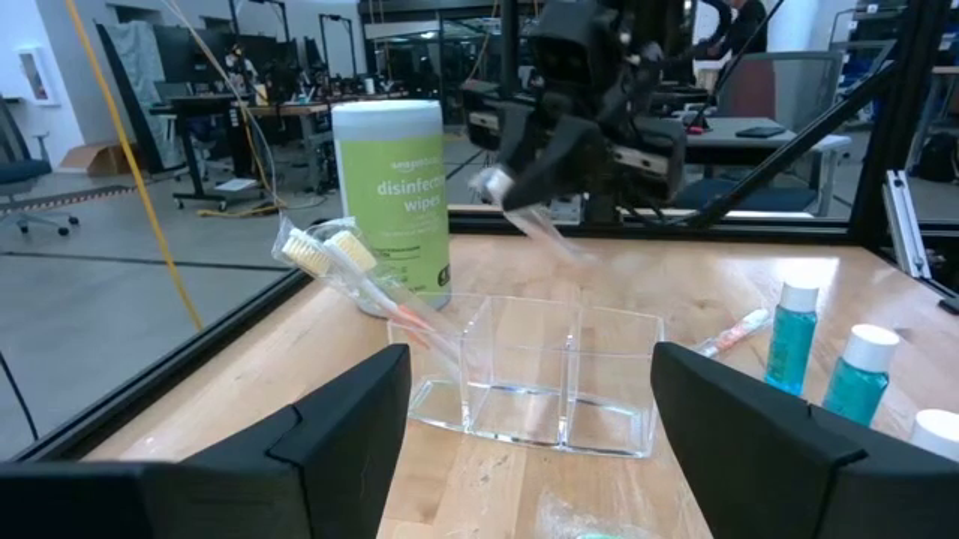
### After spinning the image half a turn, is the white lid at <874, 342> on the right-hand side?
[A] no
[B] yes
A

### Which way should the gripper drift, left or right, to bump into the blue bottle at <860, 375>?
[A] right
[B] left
A

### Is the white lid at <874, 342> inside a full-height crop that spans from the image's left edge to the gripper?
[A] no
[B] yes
A

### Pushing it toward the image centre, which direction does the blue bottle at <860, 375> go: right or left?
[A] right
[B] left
B

